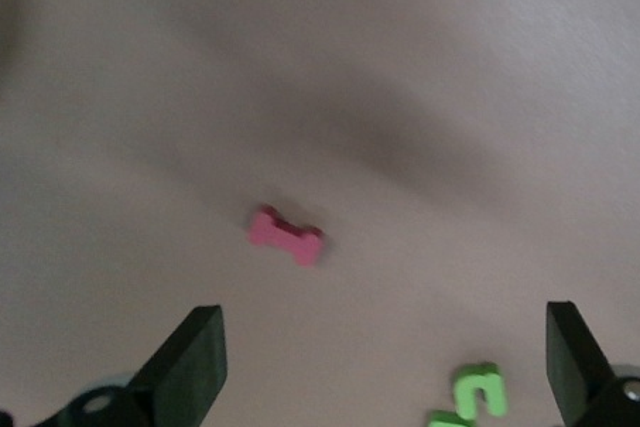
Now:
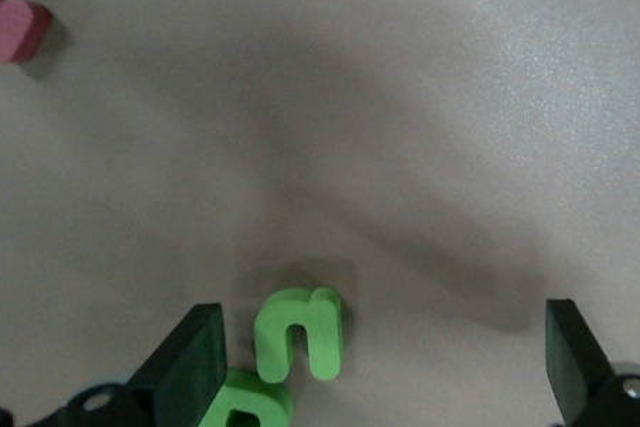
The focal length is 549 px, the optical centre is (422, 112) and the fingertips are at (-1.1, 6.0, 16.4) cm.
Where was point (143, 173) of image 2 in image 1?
[374, 310]
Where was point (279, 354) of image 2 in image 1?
[470, 403]
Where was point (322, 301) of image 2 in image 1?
[492, 374]
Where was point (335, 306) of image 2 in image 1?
[499, 375]
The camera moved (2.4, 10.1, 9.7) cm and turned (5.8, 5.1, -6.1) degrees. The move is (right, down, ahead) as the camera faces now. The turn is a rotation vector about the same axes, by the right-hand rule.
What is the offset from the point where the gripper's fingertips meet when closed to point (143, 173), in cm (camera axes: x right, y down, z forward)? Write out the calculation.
Same point in image 1: (374, 310)
Lens distortion: small
Corrected for the turn = (374, 310) rotated by (-5.8, -5.1, 6.1) degrees = (296, 369)
Parallax in y = 369 − 173 = 196 px
Pixels from centre = 369 − 112 = 257 px
Depth = (focal length × move down − pixels from centre × move ahead) / parallax = (549 × 10.1 − 257 × 9.7) / 196 = (5544.9 − 2492.9) / 196 = 3052 / 196 = 15.6 cm
Right of the camera = (x − centre x) × depth / focal length = (143 − 422) × 15.6 / 549 = -7.9 cm
Down from the camera = (y − centre y) × depth / focal length = (173 − 112) × 15.6 / 549 = 1.7 cm
From the fingertips = (right, down, depth) − fingertips = (-7.9, 1.7, 15.6) − (-1.1, 6.0, 16.4) = (-6.8, -4.3, -0.8) cm
Between the fingers? no
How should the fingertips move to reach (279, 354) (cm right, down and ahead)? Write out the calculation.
Same point in image 1: (470, 403)
Lens distortion: small
Corrected for the turn = (470, 403) rotated by (-5.8, -5.1, 6.1) degrees = (386, 479)
Parallax in y = 479 − 354 = 125 px
Pixels from centre = 479 − 112 = 367 px
Depth = (focal length × move down − pixels from centre × move ahead) / parallax = (549 × 10.1 − 367 × 9.7) / 125 = (5544.9 − 3559.9) / 125 = 1985 / 125 = 15.9 cm
Right of the camera = (x − centre x) × depth / focal length = (279 − 422) × 15.9 / 549 = -4.1 cm
Down from the camera = (y − centre y) × depth / focal length = (354 − 112) × 15.9 / 549 = 7.0 cm
From the fingertips = (right, down, depth) − fingertips = (-4.1, 7.0, 15.9) − (-1.1, 6.0, 16.4) = (-3.0, 1.0, -0.5) cm
Between the fingers? maybe
